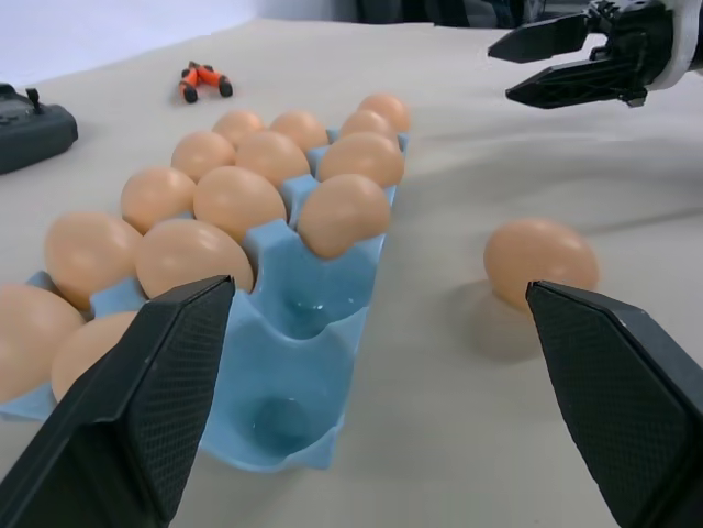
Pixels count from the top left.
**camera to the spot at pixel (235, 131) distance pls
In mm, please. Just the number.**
255

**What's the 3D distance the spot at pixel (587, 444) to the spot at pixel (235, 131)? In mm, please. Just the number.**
237

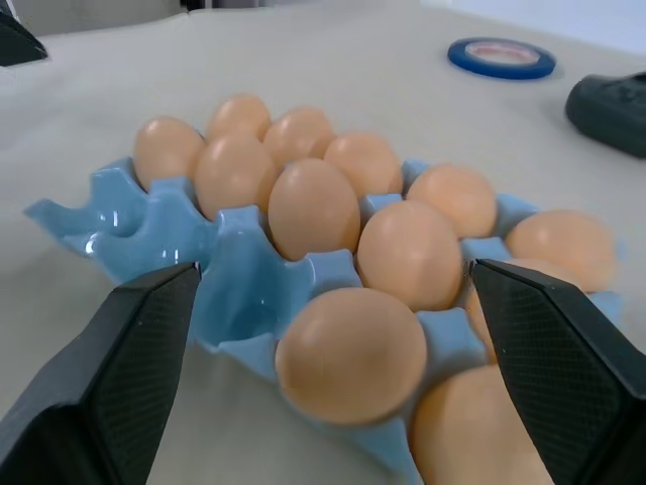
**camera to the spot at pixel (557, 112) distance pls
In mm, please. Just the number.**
323

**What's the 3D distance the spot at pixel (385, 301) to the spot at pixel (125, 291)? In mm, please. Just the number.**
71

